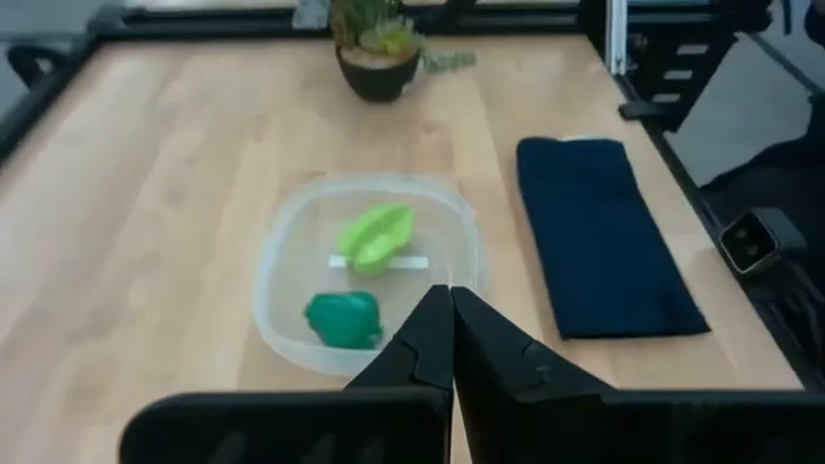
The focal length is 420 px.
depth to the light yellow-green leafy toy at pixel (377, 236) (centimetres): 33.6
the light yellow-green leafy toy at pixel (377, 236) length (centimetres): 7.2
the light yellow-green leafy toy at pixel (377, 236) width (centimetres): 4.3
